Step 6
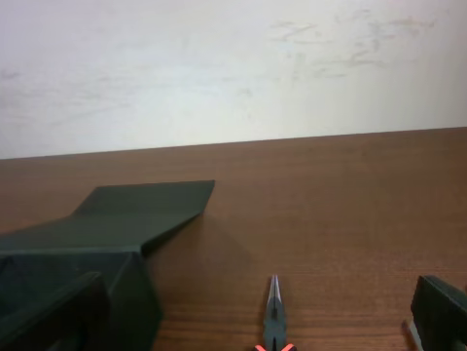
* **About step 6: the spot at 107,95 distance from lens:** 63.6 cm
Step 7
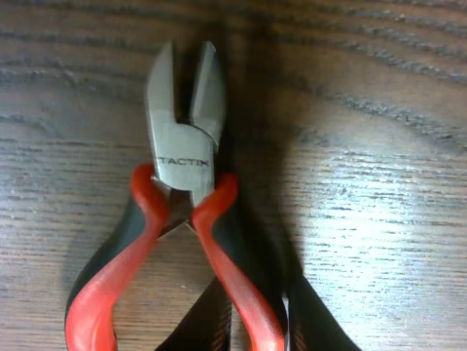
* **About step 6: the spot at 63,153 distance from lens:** 71.7 cm
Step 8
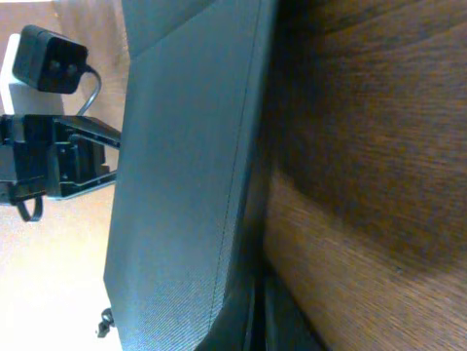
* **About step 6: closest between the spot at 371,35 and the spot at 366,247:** the spot at 366,247
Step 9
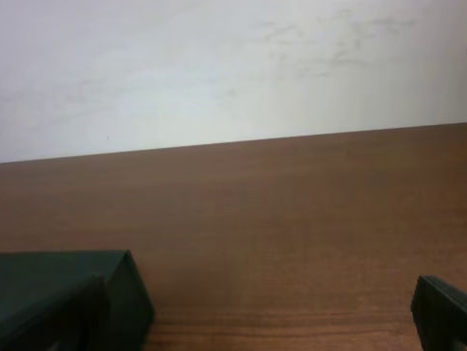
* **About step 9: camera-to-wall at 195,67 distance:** 58.0 cm
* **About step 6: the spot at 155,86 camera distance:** 61.3 cm
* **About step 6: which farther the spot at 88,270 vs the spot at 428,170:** the spot at 428,170
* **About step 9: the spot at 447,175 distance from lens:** 42.0 cm
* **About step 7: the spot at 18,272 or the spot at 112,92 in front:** the spot at 112,92
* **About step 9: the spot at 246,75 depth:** 57.7 cm
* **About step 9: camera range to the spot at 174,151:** 64.1 cm
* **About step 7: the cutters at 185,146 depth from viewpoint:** 7.2 cm
